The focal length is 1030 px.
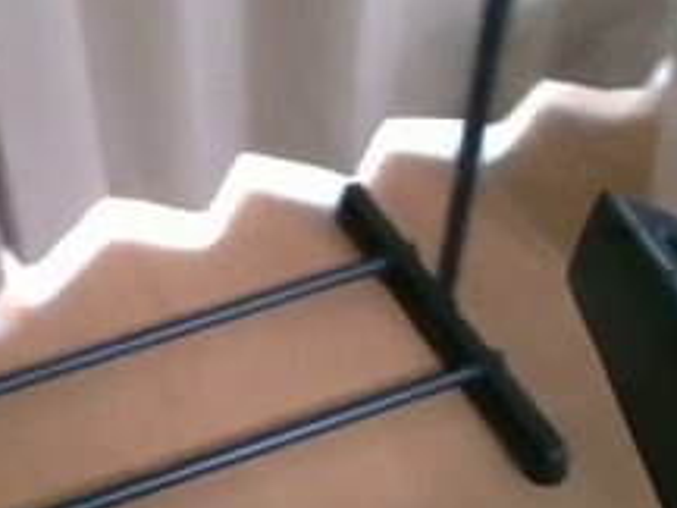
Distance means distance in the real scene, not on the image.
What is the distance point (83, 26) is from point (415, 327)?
462mm

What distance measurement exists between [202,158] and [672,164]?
1.533 ft

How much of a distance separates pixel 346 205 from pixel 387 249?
0.304 ft

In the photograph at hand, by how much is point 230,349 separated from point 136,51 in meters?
0.322

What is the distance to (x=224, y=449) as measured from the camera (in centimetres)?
96.3

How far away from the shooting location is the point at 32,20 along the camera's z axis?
935 millimetres

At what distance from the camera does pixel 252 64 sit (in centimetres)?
111.9

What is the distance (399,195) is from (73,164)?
39.9 cm

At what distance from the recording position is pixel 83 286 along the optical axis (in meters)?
1.123

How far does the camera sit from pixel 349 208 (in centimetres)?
120.6

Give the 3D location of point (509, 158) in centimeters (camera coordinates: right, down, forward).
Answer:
(20.1, -11.7, 133.4)

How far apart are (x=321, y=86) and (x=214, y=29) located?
15.2 centimetres

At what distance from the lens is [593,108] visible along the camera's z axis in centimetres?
139.3

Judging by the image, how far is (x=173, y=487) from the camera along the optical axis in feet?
3.092

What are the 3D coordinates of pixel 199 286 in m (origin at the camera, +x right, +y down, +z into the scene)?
(-0.158, 0.037, 1.133)

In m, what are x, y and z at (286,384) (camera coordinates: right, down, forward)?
(-0.056, 0.132, 1.040)

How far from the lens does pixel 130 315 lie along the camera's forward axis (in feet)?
3.592

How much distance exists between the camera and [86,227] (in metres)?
1.143
